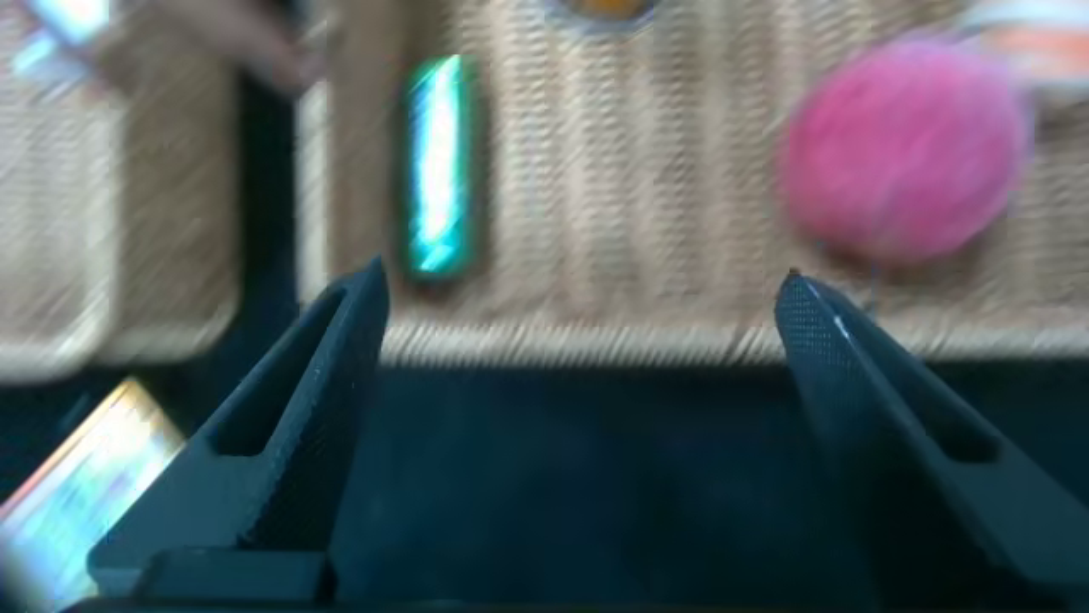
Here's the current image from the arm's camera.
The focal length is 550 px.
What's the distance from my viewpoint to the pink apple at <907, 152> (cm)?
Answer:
Roughly 15.0 cm.
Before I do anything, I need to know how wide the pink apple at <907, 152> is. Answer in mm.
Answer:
Roughly 62 mm.
